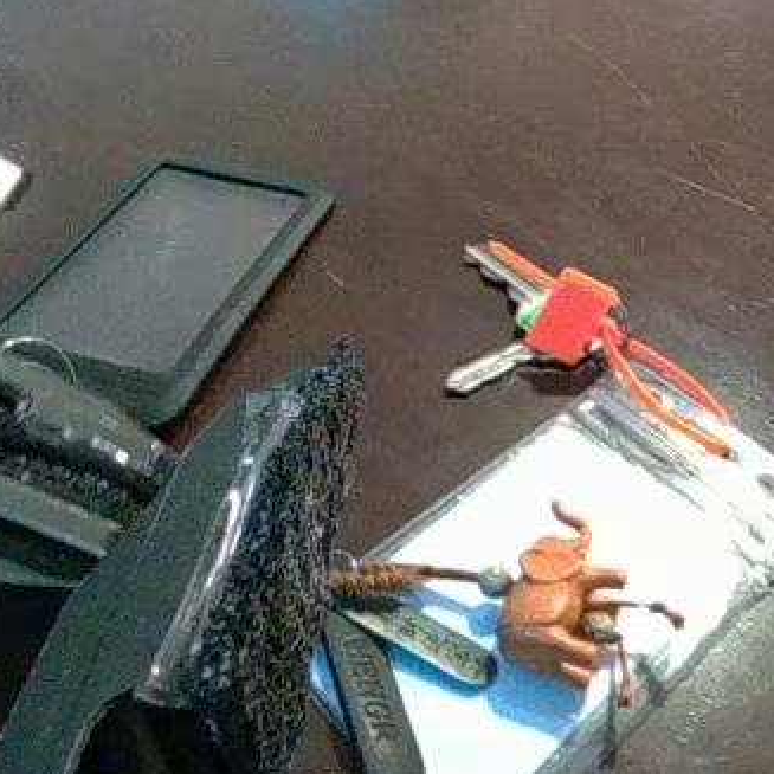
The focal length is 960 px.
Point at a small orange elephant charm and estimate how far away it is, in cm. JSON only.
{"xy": [555, 623], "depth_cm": 18.5}
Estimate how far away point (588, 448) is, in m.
0.23
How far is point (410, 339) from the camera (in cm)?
26.0
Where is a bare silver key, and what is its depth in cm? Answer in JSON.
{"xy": [493, 365], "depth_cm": 25.2}
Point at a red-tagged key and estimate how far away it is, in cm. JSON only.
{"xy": [566, 330], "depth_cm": 25.4}
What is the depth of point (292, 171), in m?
0.32
